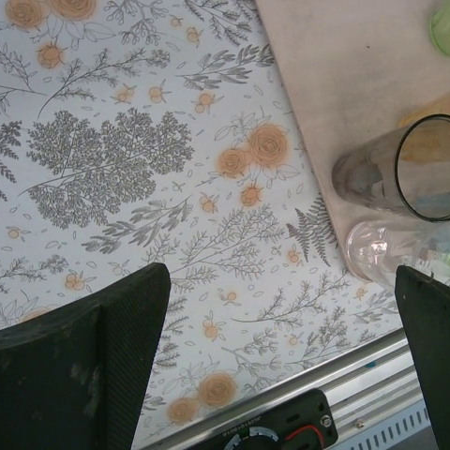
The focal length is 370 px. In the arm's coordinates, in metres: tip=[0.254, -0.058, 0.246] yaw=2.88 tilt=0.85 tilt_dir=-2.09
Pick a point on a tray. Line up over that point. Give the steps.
Tray: at (361, 63)
Where the gripper would land: (219, 232)
Error right in the image ≈ 0.158 m
Error up in the image ≈ 0.185 m
Image right, in the arm's axes = (cos(yaw), sin(yaw)) = (cos(2.88), sin(2.88)) = (-0.966, 0.259)
Image up, in the arm's axes = (-sin(yaw), cos(yaw)) = (-0.259, -0.966)
Move = error right × image right + error up × image up = 0.158 × (-0.966, 0.259) + 0.185 × (-0.259, -0.966) = (-0.201, -0.138) m
Goal = tip + move = (0.254, -0.058) + (-0.201, -0.138) = (0.053, -0.196) m
Length of the move = √((-0.201)² + (-0.138)²) = 0.244 m
Already lined up (within 0.02 m)? 0.244 ≥ 0.02, so no
